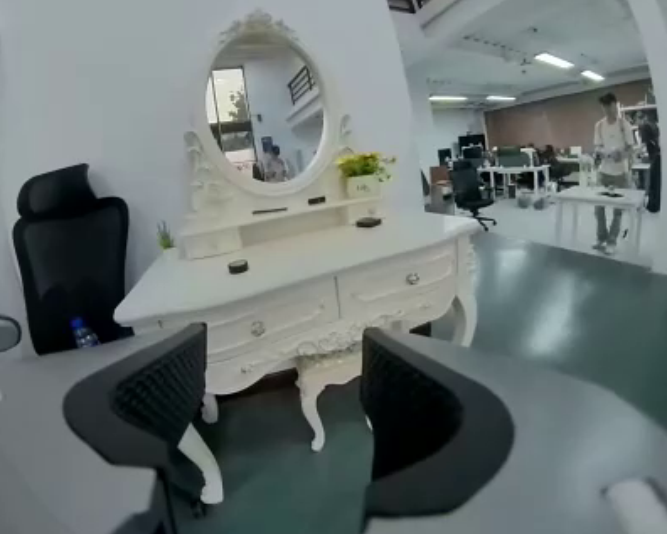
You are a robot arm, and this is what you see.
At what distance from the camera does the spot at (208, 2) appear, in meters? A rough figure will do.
around 0.55 meters
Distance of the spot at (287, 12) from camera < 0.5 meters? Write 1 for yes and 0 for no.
0
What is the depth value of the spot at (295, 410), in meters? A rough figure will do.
around 1.11 meters
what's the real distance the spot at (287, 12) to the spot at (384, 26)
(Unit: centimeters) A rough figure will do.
around 48 centimeters
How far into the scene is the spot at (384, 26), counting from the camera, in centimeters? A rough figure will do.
around 85 centimeters
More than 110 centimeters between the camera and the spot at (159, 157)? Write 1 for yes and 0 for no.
0
